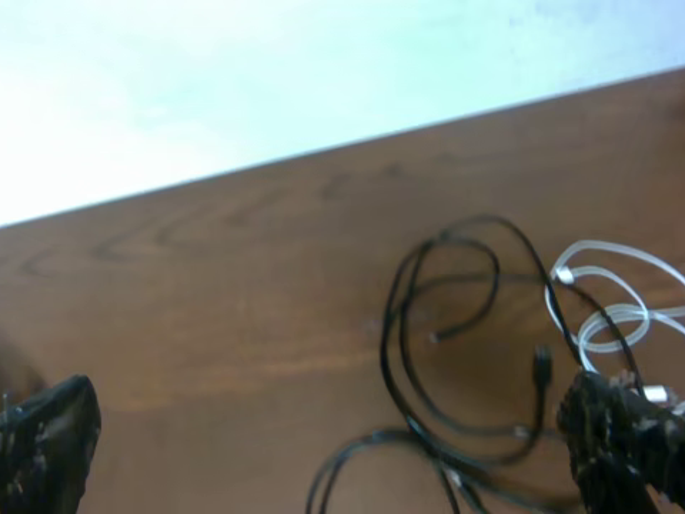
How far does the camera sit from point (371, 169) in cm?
65.2

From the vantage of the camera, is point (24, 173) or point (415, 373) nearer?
point (415, 373)

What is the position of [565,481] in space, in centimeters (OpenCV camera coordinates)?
(18.5, 18.7, 39.1)

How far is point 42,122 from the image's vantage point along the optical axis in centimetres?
58.3

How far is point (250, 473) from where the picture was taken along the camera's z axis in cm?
43.1

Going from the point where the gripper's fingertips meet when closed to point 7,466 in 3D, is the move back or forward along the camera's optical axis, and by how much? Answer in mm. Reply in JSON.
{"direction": "back", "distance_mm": 28}

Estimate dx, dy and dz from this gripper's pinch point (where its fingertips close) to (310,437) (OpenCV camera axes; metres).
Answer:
(-0.027, 0.138, 0.348)

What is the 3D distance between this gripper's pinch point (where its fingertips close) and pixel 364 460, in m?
0.362

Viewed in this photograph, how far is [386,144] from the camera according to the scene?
67.8 cm

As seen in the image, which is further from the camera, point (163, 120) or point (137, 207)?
point (137, 207)

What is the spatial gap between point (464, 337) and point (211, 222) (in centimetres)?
37.0

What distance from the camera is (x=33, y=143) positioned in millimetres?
605

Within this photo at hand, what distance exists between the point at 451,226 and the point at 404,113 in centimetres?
19.7

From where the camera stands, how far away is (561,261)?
0.515 meters

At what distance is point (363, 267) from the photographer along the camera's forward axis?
553mm

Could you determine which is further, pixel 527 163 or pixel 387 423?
pixel 527 163

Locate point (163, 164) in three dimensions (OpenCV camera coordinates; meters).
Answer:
(-0.262, -0.135, 0.664)

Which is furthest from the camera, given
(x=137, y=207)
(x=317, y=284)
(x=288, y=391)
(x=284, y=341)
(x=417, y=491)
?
(x=137, y=207)

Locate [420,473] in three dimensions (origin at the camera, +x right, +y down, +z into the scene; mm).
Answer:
(68, 190, 410)

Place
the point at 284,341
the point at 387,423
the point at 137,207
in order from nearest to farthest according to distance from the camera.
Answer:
the point at 387,423
the point at 284,341
the point at 137,207

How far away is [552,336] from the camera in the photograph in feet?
1.534

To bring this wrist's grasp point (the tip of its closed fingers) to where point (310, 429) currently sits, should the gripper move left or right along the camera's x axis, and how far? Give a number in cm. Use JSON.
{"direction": "left", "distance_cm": 2.7}

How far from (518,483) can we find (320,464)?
0.172m

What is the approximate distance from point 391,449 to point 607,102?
1.840 ft

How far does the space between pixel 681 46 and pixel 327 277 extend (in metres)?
0.588

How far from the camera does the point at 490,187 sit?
0.596 metres

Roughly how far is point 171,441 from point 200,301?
0.542 ft
